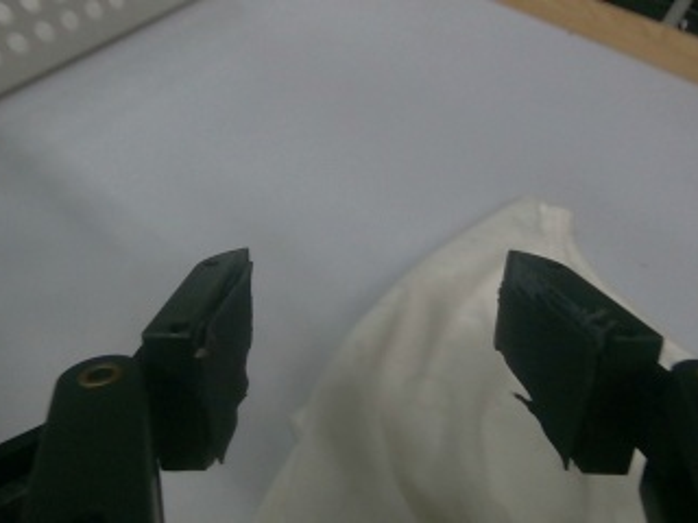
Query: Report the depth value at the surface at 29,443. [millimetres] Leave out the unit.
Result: 62
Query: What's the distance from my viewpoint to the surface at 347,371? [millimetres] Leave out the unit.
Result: 171
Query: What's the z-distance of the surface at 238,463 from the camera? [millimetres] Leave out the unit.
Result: 152
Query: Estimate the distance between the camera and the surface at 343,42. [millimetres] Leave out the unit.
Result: 284
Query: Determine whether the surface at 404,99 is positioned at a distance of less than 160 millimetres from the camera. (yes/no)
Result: no
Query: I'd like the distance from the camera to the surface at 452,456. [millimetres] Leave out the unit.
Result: 157
